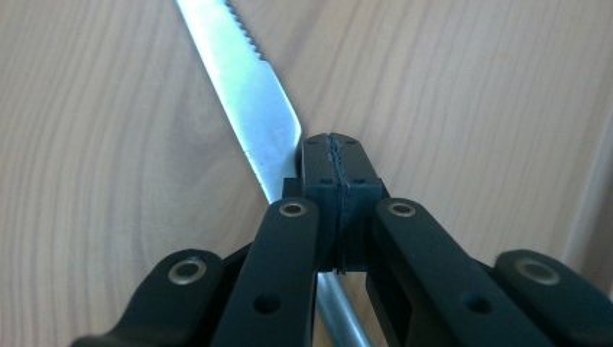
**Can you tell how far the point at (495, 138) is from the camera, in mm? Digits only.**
110

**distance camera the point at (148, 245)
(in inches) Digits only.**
4.4

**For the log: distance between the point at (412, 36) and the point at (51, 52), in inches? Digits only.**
5.0

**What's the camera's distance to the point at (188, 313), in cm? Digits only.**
5.0

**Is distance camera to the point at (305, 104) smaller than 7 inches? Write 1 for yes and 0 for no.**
1

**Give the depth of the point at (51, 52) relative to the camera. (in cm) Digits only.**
11.0

